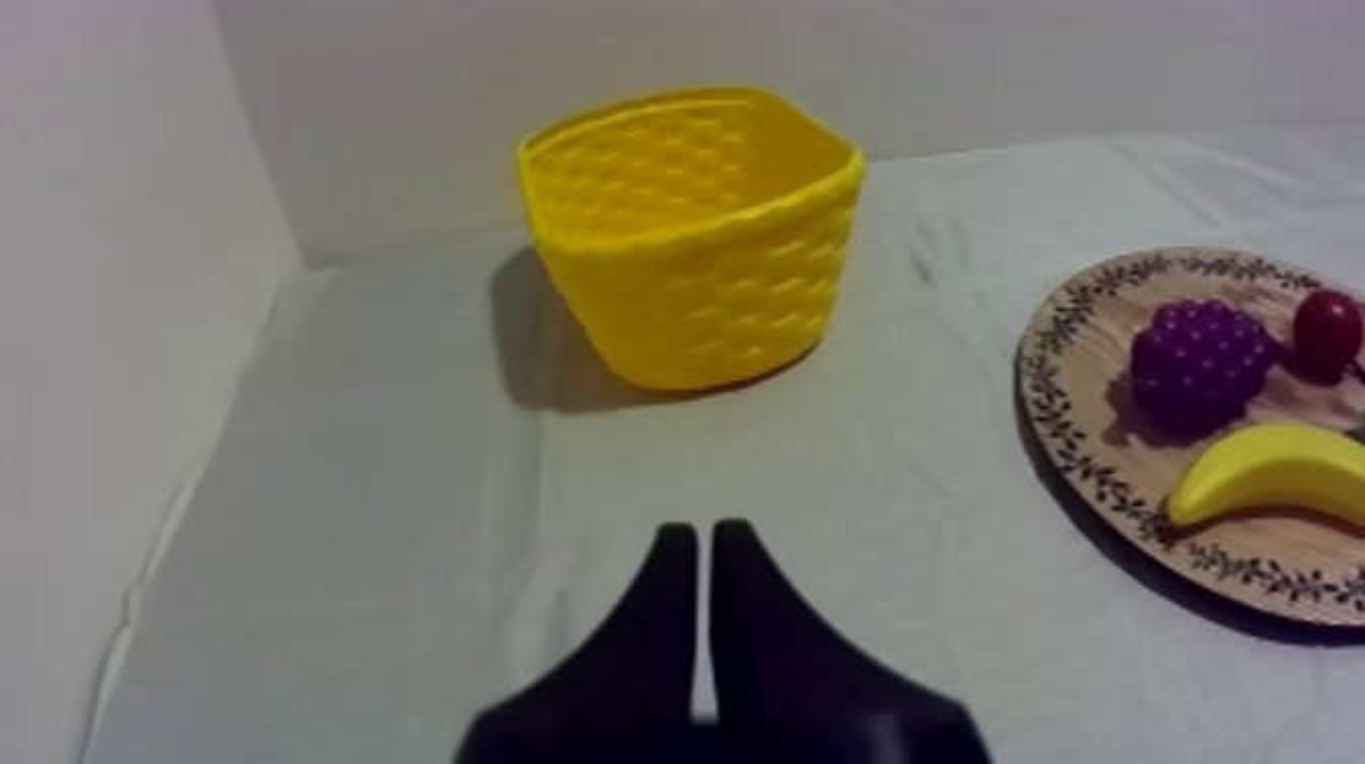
- Estimate, in the real 3D scene, the distance from the grapes @ (1199, 360) to the basket @ (711, 295). In cm, please. A rough figure will do. Spell it out.
- Twenty-six centimetres
- Depth of the basket from the viewer? In cm, please. A rough figure will do. Spell it out.
- Forty-one centimetres
- Please work out how wide the basket is. In cm, please. A rough figure will do. Spell it out.
- Seventeen centimetres
- how far away is the grapes from the camera in this shot
In cm, please. A rough figure will do. Spell it out.
- Thirty-four centimetres
